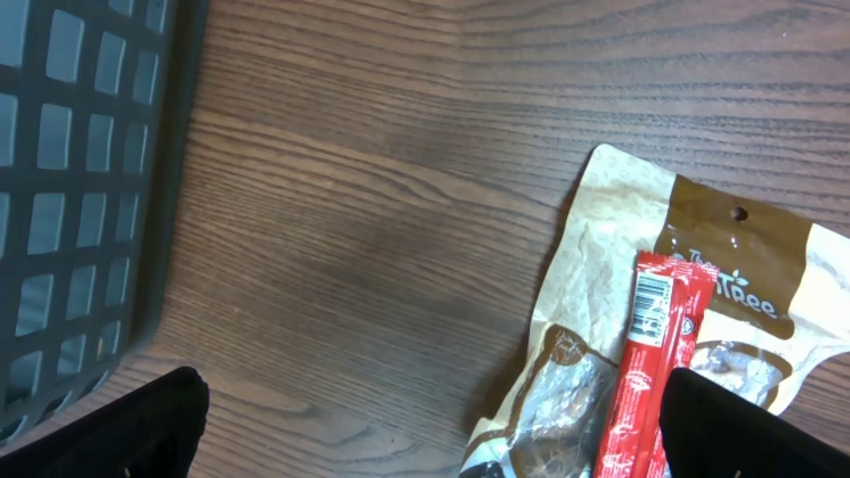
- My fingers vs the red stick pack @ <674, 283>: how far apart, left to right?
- Right 11.6 cm.
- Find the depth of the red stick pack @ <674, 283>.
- 20.0 cm.
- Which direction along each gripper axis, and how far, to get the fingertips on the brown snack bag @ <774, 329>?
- Right 16.8 cm, then down 5.7 cm, then forward 9.5 cm.
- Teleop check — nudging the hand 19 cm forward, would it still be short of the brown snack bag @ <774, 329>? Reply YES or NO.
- NO.
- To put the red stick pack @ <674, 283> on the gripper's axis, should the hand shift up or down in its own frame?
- Down.
